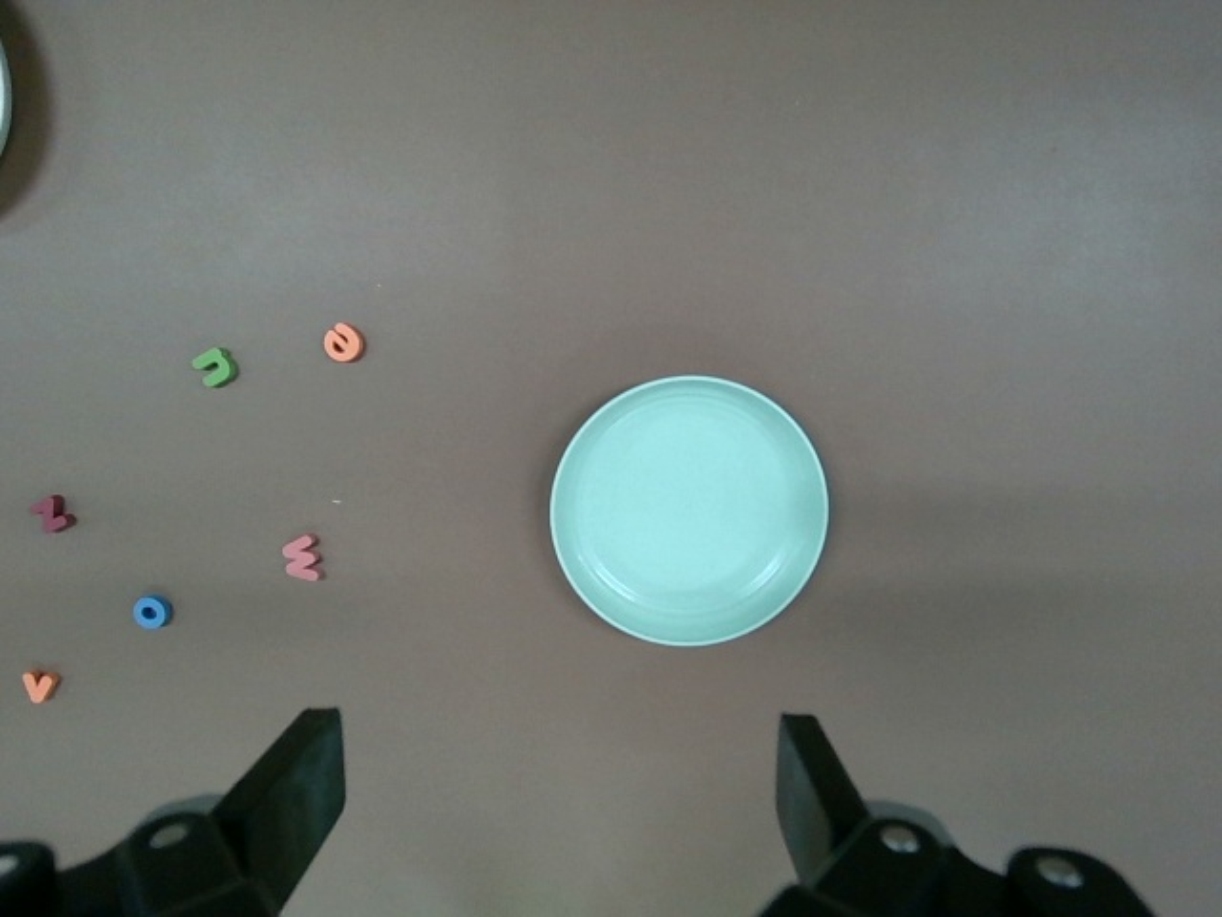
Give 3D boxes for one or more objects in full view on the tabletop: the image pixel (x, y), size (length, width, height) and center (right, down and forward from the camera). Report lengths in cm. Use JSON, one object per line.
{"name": "turquoise plate", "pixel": [686, 511], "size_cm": [19.3, 19.3, 2.1], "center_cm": [5.6, 3.9, 54.1]}

